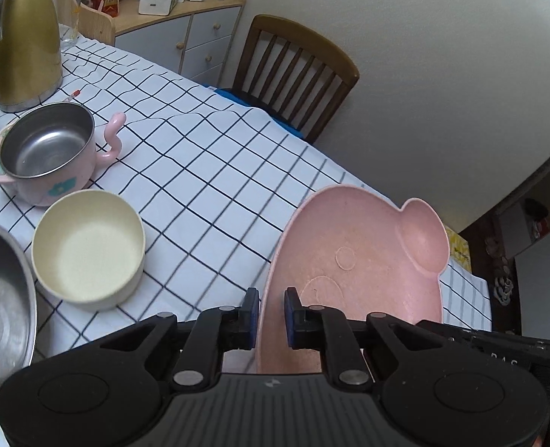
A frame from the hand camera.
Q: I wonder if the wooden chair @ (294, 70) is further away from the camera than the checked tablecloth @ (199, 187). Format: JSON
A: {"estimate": true}
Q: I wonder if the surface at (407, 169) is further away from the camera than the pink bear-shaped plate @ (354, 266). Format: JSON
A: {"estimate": true}
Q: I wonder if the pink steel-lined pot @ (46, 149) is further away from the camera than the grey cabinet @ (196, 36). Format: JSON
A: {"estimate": false}
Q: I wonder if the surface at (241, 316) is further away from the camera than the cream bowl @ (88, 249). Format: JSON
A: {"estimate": false}
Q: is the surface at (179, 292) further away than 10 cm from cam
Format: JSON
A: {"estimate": true}
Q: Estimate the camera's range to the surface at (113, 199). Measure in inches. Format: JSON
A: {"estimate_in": 9.2}
